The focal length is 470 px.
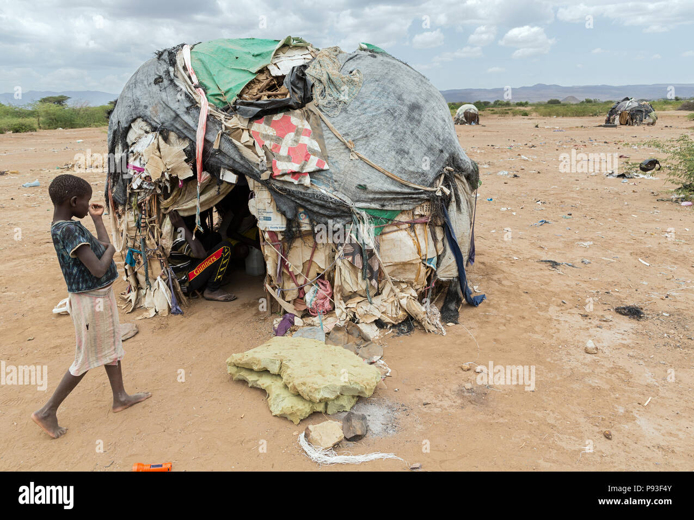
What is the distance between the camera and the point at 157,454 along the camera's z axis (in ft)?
10.2

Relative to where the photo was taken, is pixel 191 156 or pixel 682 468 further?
pixel 191 156

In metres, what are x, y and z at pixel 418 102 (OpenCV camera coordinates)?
(0.75, -1.64, 4.84)

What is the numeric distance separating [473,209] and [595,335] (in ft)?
5.91

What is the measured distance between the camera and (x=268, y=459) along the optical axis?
10.00ft

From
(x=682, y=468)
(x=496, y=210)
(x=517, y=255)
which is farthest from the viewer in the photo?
(x=496, y=210)

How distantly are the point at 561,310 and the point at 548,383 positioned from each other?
4.89 ft

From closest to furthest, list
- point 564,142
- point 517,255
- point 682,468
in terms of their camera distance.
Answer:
point 682,468, point 517,255, point 564,142

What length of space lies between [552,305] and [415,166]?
7.44 ft

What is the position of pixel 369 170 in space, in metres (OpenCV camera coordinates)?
(0.21, -0.86, 4.45)

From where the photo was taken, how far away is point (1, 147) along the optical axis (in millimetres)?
17181

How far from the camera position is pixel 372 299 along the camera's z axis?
469cm

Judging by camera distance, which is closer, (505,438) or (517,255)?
(505,438)

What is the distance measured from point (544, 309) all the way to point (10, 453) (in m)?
4.97

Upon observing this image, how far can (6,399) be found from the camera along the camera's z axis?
3.78m

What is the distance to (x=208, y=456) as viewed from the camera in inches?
121

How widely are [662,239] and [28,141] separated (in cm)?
2186

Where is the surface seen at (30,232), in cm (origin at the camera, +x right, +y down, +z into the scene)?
(-550, -48, 807)

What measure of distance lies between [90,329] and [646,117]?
81.6ft

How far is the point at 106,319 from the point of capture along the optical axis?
3200 mm

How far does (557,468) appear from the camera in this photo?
297 centimetres

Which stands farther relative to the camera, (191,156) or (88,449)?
(191,156)

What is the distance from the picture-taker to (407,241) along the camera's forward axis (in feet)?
15.1
